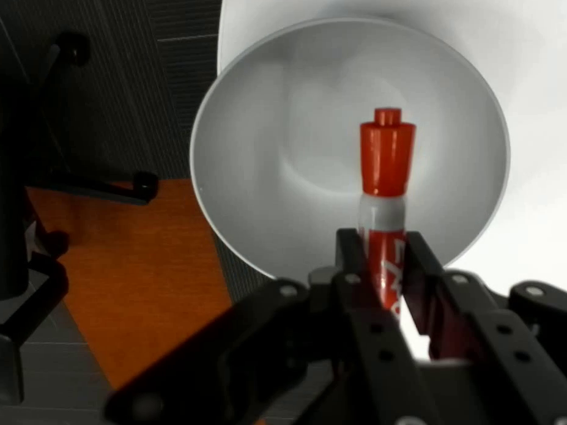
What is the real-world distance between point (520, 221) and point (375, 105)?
5.68 inches

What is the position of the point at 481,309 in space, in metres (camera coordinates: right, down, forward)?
(0.048, 0.023, 0.108)

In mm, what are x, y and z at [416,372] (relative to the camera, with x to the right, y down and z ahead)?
(25, 30, 83)

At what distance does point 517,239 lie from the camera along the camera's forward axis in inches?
13.03

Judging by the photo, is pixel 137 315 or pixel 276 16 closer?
pixel 276 16

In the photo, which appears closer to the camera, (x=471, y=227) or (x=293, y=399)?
(x=471, y=227)

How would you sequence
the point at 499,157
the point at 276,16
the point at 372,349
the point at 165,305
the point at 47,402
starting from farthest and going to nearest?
the point at 47,402
the point at 165,305
the point at 276,16
the point at 499,157
the point at 372,349

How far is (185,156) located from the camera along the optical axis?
45.66 inches

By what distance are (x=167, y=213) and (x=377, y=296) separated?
47.44 inches

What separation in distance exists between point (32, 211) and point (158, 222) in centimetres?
31.4

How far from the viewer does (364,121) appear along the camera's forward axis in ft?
0.929

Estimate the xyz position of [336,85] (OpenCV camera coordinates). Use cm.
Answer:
(3.2, -7.8, 27.3)

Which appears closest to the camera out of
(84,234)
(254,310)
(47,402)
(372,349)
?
(372,349)

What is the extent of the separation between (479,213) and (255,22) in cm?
16.9

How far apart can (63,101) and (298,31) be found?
108.5cm

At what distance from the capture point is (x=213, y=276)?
1385mm

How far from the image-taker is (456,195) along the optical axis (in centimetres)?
26.9

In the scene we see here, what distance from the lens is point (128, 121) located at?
44.43 inches

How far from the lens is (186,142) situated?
44.66 inches

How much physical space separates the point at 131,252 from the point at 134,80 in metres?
0.548

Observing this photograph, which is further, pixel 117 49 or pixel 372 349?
pixel 117 49

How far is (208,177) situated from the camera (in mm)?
256

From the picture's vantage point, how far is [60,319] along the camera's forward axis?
161.6 centimetres
